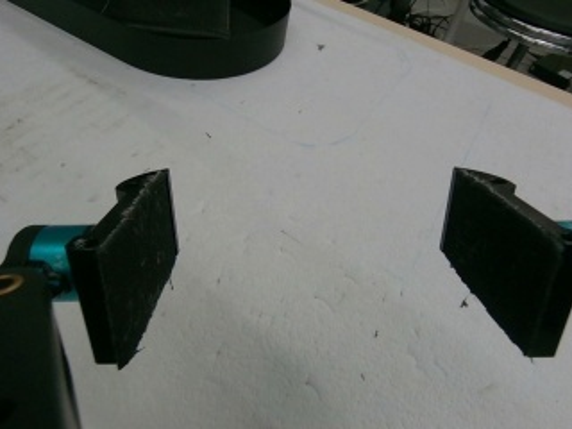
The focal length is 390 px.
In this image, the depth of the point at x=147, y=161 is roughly 8.6 in.
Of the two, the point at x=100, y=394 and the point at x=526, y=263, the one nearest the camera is the point at x=526, y=263.
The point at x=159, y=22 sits 11.6 in from the camera.
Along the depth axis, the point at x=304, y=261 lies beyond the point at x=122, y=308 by 4.4 in.
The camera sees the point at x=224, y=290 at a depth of 6.9 in.
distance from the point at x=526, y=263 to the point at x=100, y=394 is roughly 5.6 in
